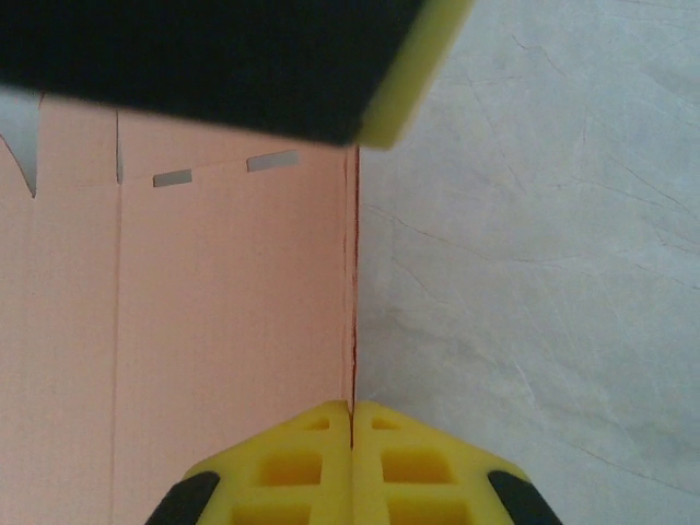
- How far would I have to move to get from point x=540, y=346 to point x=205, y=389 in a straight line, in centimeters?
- Estimated: 13.2 centimeters.
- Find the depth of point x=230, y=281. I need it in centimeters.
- 17.4 centimeters or so.
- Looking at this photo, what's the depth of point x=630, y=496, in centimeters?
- I'd estimate 15.2 centimeters.
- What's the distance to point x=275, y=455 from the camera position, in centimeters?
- Somewhere near 7.1 centimeters.
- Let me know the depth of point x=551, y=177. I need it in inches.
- 7.3 inches, roughly.
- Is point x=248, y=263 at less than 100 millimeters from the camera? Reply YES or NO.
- NO
